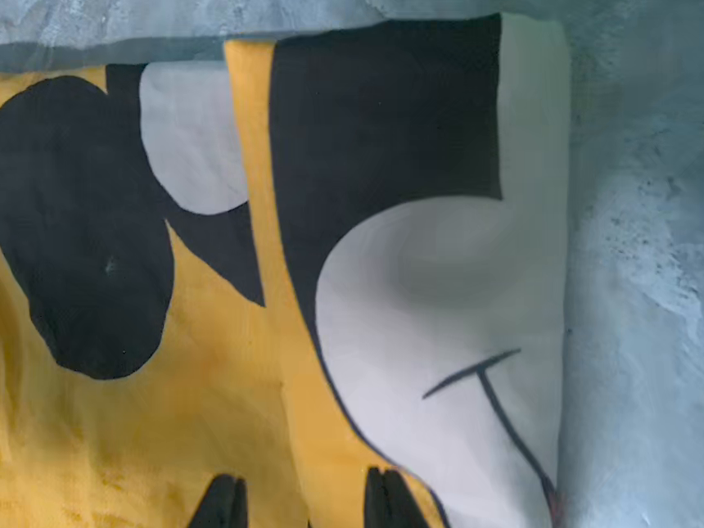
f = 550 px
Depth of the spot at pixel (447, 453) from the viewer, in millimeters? That's 140 mm.
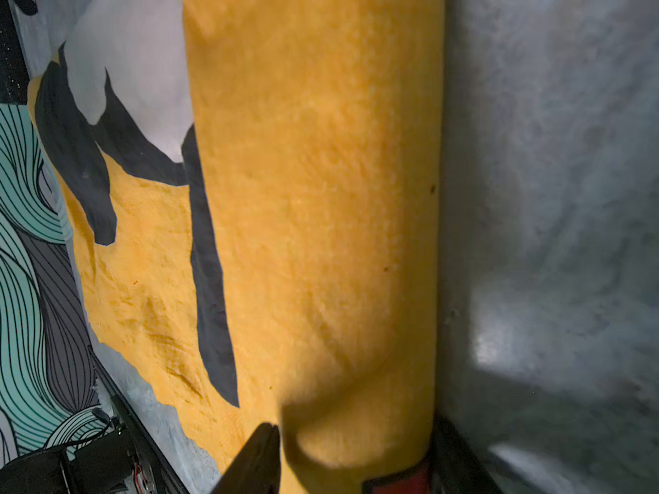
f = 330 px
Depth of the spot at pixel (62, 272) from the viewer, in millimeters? That's 673 mm.
